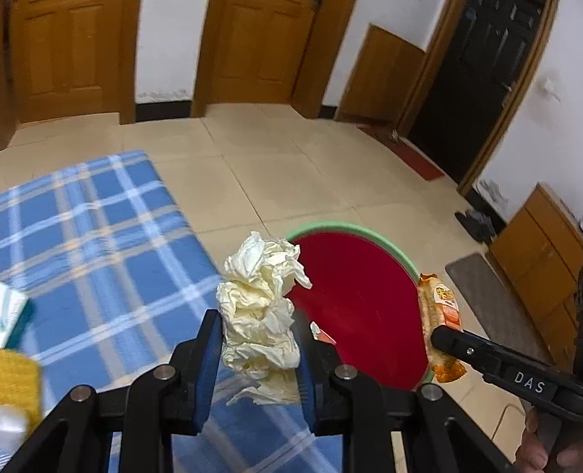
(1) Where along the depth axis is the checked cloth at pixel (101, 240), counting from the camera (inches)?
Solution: 9.2 inches.
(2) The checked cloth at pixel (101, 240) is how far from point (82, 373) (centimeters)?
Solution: 13.4 centimeters.
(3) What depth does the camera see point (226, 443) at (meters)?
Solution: 0.154 meters.
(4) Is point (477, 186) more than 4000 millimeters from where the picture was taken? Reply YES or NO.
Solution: NO.
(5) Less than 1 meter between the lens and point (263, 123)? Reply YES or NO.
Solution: NO.
